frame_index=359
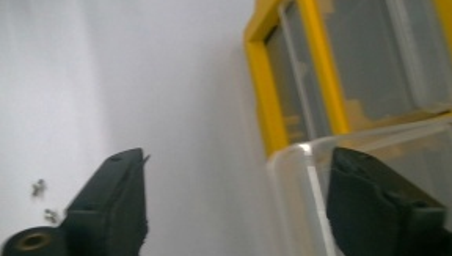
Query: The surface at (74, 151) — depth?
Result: 294 millimeters
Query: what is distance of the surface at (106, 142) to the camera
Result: 302 millimeters
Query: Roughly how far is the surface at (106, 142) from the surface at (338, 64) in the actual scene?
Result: 202 millimeters
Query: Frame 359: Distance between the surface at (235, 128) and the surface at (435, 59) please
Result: 202 millimeters
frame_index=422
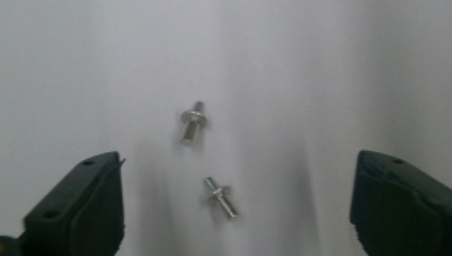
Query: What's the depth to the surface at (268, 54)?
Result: 124 millimeters
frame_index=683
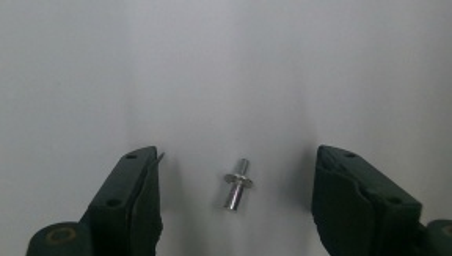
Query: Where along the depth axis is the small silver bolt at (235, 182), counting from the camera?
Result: 107 millimeters
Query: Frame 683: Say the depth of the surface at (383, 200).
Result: 65 millimeters
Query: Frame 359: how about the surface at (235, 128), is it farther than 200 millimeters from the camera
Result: yes
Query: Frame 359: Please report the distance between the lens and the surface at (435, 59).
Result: 148 millimeters
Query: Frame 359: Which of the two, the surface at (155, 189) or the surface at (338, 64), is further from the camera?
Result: the surface at (155, 189)
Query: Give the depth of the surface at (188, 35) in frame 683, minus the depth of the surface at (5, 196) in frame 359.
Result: -166 millimeters
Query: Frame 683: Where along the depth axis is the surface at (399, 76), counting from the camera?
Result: 109 millimeters
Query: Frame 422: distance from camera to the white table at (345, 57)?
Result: 126 millimeters
